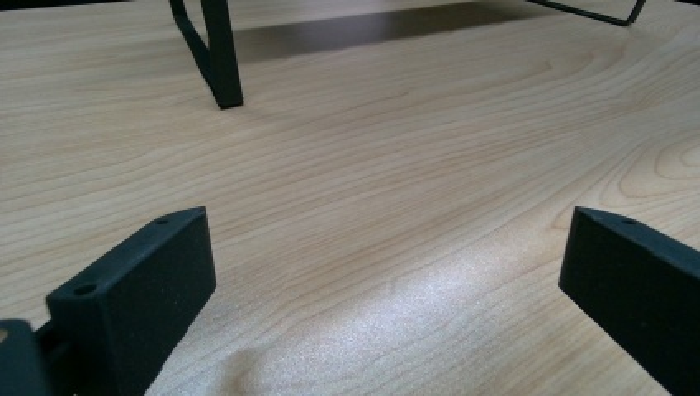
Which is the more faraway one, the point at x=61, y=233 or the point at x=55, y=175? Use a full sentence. In this photo, of the point at x=61, y=233 and the point at x=55, y=175, the more distant one is the point at x=55, y=175.
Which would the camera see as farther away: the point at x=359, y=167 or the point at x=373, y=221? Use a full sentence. Out of the point at x=359, y=167 and the point at x=373, y=221, the one further from the camera is the point at x=359, y=167.
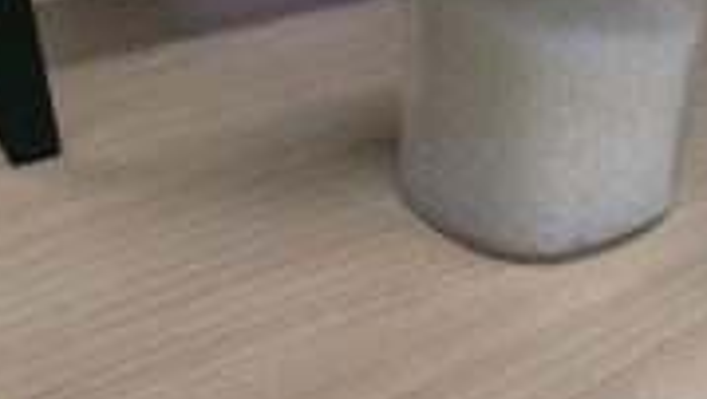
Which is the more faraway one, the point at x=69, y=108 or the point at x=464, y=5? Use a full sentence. In this photo, of the point at x=69, y=108 and the point at x=464, y=5, the more distant one is the point at x=69, y=108.
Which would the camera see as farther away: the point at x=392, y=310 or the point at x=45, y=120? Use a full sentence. Out of the point at x=392, y=310 and the point at x=45, y=120, the one further from the camera is the point at x=45, y=120.
